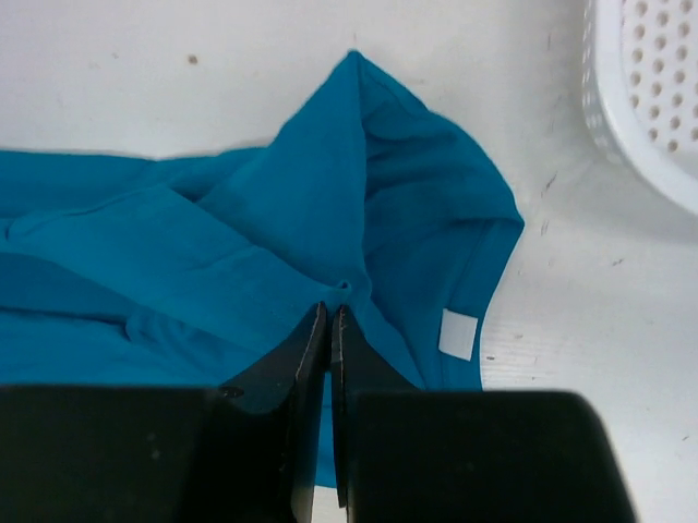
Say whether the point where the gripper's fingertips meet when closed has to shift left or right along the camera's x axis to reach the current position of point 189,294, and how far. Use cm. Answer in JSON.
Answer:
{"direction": "left", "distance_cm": 8.7}

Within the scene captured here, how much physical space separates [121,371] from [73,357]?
3.6cm

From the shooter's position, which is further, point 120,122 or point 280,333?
point 120,122

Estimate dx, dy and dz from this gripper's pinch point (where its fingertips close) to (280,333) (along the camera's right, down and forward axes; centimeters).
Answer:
(-3.2, 2.1, 9.1)

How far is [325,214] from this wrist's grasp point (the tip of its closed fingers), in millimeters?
99

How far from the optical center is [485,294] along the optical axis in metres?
0.252

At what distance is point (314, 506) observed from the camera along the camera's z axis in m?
0.086

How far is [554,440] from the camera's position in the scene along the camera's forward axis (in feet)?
0.100

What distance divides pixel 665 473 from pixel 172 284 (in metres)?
0.315

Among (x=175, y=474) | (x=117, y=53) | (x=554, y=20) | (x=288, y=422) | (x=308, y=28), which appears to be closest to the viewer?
(x=175, y=474)

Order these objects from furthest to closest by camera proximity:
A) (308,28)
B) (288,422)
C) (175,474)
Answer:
1. (308,28)
2. (288,422)
3. (175,474)

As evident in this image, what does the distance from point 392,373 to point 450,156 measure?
0.183 metres

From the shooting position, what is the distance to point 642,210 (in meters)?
0.239

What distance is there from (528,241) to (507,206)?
0.091 ft

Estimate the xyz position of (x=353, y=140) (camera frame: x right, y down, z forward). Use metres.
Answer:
(0.002, -0.069, 0.230)

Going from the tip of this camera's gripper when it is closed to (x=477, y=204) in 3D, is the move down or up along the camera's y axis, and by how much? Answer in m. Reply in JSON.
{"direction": "up", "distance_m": 0.053}

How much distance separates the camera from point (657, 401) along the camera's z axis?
250 millimetres

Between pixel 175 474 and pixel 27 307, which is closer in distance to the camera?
pixel 175 474

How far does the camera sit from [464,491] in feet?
0.093

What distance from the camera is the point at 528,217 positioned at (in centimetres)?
24.9

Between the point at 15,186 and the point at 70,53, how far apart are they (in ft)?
0.323

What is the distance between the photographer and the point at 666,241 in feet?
0.783

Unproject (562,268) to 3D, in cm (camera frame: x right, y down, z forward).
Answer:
(12.5, 0.0, 25.0)

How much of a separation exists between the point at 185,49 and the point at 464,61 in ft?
0.571

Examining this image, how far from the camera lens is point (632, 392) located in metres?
0.252

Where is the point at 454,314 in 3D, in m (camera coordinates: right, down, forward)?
(0.063, 0.028, 0.255)

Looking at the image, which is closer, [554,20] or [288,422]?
[288,422]
